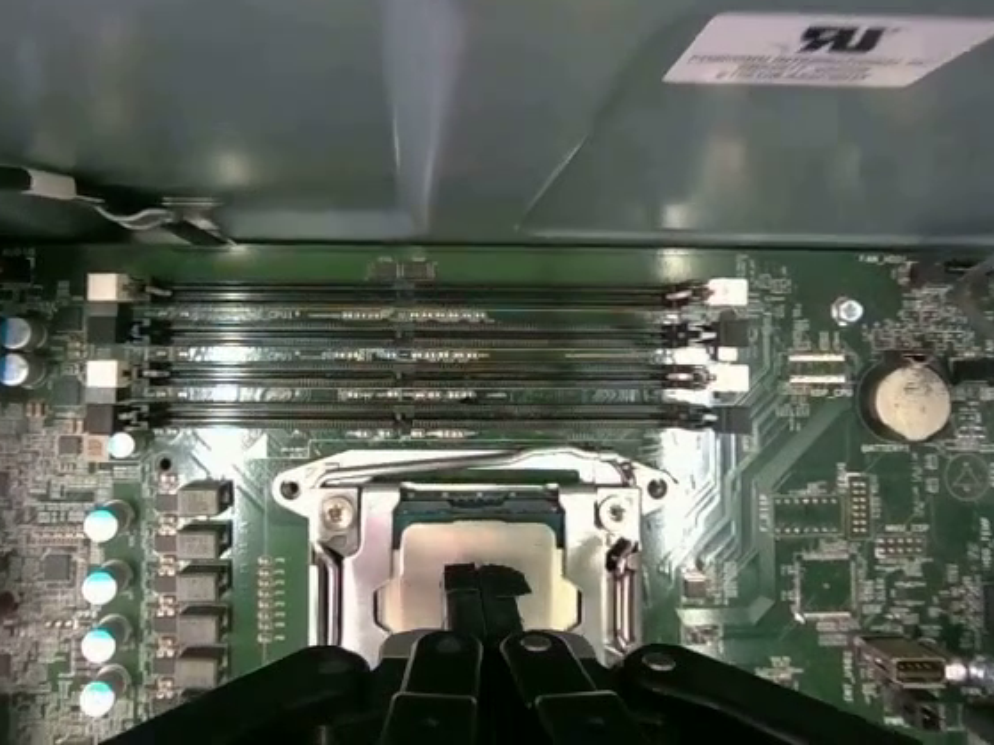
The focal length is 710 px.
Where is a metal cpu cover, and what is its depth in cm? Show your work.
Position in the image: (393, 514)
Edges: (312, 555), (639, 555)
Size in pixels = 639 - 312 = 327 px
True size: about 8.2 cm
Distance = focal length * true size / size in pixels = 710 * 8.2 / 327 = 17.8 cm
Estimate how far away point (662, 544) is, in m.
0.182
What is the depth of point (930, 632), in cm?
18.4
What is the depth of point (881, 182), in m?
0.130
